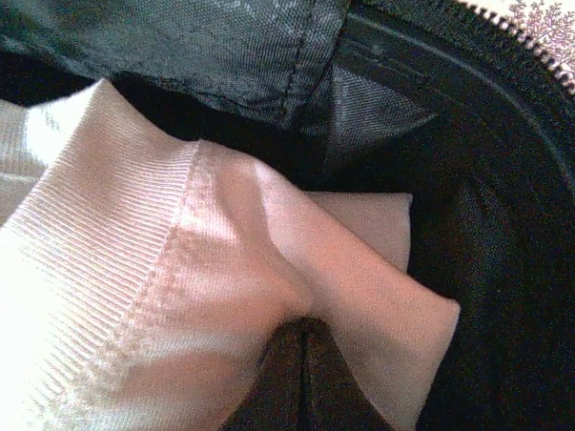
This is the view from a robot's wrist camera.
The z-distance from the camera to the point at 13,21 is 0.09 meters.
The distance from the camera to the point at 217,409 is 0.08 meters.
The point at 400,223 sits 0.10 meters from the camera.
The camera is separated from the point at 564,243 by 0.07 meters.
